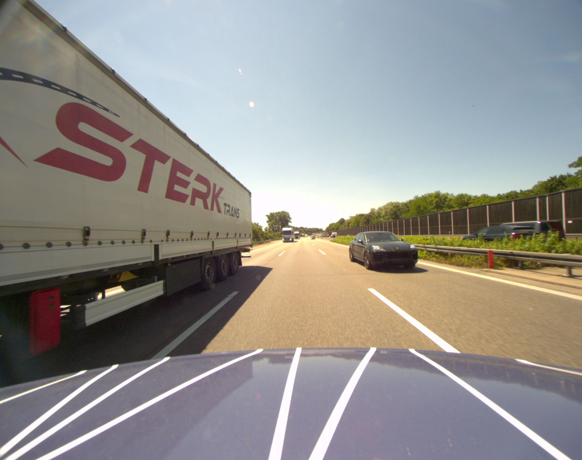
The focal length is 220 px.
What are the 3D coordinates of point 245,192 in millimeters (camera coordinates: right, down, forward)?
(-2244, -1836, 10931)

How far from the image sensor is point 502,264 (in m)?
7.60

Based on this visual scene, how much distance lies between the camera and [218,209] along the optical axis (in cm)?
743

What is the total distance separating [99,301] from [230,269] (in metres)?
4.65

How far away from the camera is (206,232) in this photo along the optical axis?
251 inches

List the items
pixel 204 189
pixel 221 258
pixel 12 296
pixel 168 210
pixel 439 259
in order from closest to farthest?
pixel 12 296, pixel 168 210, pixel 204 189, pixel 221 258, pixel 439 259

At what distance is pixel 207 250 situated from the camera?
21.0ft

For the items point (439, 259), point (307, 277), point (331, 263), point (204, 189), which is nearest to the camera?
point (204, 189)

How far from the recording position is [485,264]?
26.1 ft

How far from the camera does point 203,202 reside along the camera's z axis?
20.6 feet

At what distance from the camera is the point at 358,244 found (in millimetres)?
12798

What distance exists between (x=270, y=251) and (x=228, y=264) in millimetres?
15625

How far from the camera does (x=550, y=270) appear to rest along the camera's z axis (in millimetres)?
6005

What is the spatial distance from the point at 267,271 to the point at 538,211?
34.6m

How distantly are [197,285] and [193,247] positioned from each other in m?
1.02

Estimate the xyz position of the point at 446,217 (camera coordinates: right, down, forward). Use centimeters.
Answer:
(3071, -242, 4243)

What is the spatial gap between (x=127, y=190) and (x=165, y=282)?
6.49 ft

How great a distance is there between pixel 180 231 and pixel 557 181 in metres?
74.1

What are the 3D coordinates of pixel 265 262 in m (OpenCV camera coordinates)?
(-1.64, 2.13, 14.17)

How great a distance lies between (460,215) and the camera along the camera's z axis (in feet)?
127

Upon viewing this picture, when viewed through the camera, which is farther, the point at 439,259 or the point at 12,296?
the point at 439,259

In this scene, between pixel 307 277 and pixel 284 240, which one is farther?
pixel 284 240

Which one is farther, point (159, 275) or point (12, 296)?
point (159, 275)
